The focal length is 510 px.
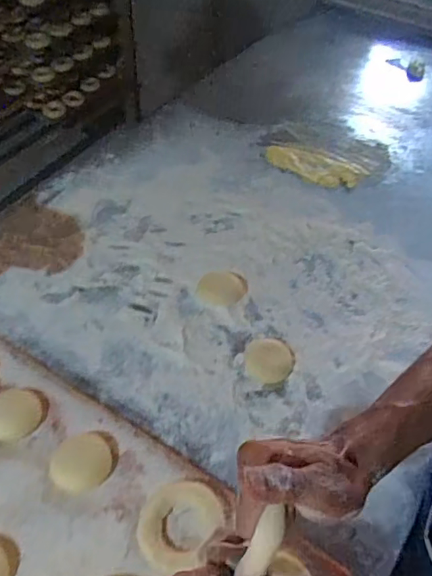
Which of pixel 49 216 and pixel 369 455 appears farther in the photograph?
pixel 49 216

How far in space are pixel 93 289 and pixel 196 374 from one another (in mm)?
178

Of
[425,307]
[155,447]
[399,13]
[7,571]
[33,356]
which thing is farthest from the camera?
[399,13]

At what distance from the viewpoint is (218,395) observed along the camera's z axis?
0.564 meters

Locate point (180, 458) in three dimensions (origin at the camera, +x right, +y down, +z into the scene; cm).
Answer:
(-3.5, 16.8, 51.5)

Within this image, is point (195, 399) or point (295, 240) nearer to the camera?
point (195, 399)

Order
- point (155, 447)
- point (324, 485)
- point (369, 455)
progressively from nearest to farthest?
point (324, 485), point (369, 455), point (155, 447)

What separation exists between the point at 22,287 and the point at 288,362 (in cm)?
33.8

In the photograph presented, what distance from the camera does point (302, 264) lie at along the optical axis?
0.684 m

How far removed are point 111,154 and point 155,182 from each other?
99 mm

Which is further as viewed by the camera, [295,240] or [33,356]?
[295,240]

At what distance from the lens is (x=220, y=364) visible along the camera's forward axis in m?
0.583

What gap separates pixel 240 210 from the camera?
29.30 inches

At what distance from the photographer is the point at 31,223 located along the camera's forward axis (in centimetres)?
70.1

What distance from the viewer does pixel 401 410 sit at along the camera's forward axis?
37.7 centimetres

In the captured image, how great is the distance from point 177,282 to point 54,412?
213 mm

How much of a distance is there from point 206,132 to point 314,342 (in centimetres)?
41.9

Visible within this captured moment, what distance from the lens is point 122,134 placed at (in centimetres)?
84.1

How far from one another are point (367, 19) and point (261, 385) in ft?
3.211

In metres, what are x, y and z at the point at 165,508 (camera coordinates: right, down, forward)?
(-0.045, 0.198, 0.470)

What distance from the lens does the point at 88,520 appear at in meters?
0.470

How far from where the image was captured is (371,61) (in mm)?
1115

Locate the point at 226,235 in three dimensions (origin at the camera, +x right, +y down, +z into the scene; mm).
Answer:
(15, -73, 712)
